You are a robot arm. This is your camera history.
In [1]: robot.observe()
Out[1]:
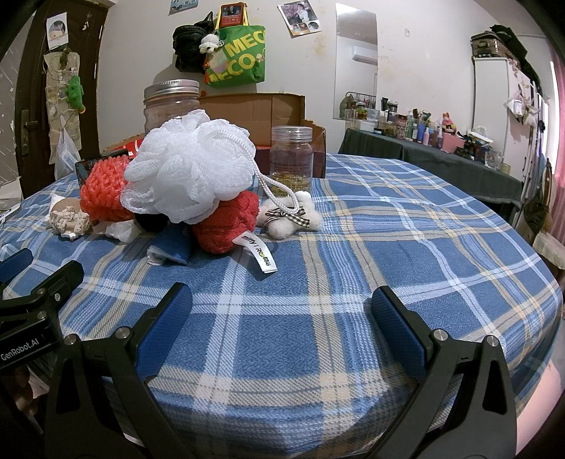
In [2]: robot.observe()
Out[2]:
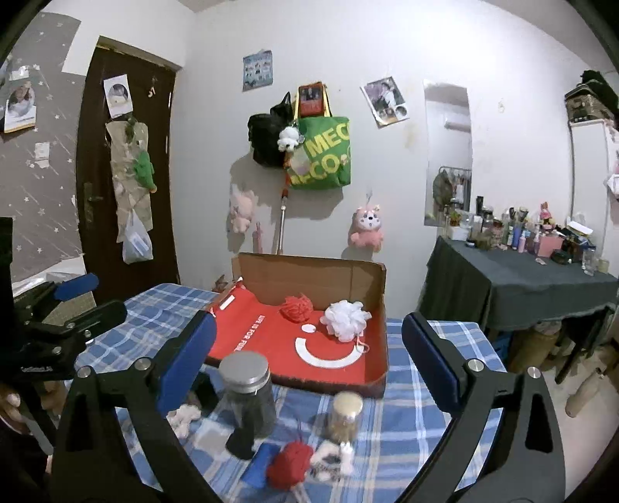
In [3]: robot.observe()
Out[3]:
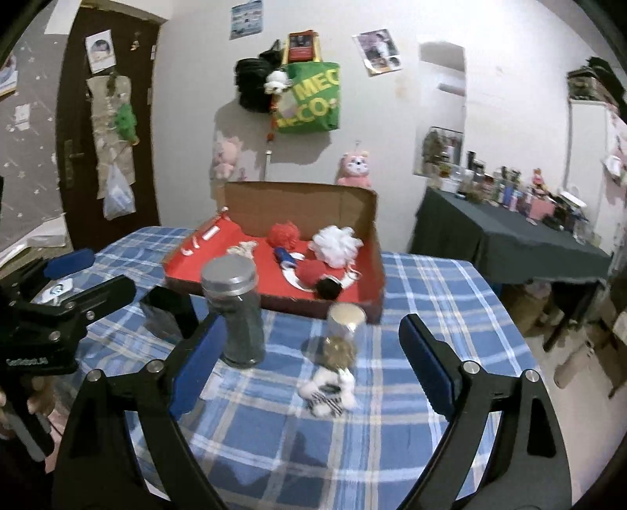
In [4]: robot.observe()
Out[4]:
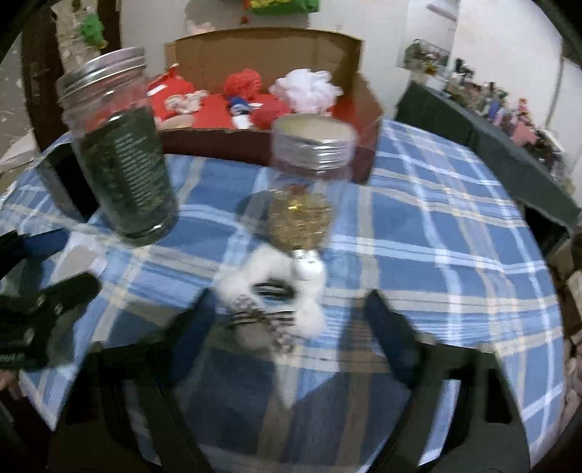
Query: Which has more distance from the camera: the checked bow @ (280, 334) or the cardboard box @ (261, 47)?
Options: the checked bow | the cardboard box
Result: the cardboard box
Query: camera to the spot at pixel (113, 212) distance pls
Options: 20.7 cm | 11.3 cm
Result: 11.3 cm
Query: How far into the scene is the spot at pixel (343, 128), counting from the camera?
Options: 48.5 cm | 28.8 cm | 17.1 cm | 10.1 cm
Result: 10.1 cm
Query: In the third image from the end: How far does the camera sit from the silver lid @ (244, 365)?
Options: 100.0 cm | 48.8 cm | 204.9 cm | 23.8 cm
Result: 23.8 cm
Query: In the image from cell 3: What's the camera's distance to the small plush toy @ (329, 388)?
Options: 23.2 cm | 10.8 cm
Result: 23.2 cm
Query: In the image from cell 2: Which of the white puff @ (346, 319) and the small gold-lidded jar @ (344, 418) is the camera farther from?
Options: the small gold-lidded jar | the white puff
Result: the white puff
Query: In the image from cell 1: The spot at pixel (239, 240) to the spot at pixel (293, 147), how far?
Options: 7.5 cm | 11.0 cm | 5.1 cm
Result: 11.0 cm
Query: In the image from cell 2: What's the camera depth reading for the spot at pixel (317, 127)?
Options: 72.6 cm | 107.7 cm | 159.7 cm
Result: 107.7 cm
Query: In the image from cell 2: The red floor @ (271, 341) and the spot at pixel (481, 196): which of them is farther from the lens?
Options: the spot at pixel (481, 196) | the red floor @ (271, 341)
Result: the spot at pixel (481, 196)
